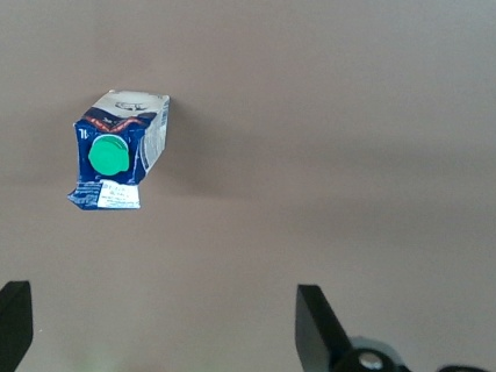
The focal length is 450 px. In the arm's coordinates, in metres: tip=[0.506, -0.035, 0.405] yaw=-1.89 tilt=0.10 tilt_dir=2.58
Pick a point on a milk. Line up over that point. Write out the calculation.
Milk: at (120, 154)
Going straight down, the gripper lands at: (193, 111)
Offset right in the picture ≈ -0.055 m
Offset up in the picture ≈ -0.001 m
Picture right, in the arm's axes = (cos(yaw), sin(yaw)) = (cos(-1.89), sin(-1.89)) = (-0.314, -0.949)
Picture up, in the arm's axes = (-sin(yaw), cos(yaw)) = (0.949, -0.314)
Move = offset right · picture right + offset up · picture up = -0.055 · (-0.314, -0.949) + (-0.001) · (0.949, -0.314) = (0.016, 0.053) m
New position = tip + move = (0.506, -0.035) + (0.016, 0.053) = (0.522, 0.018) m
Distance to move = √(0.016² + 0.053²) = 0.055 m
Lined up before the move (within 0.02 m)? 0.055 ≥ 0.02, so no
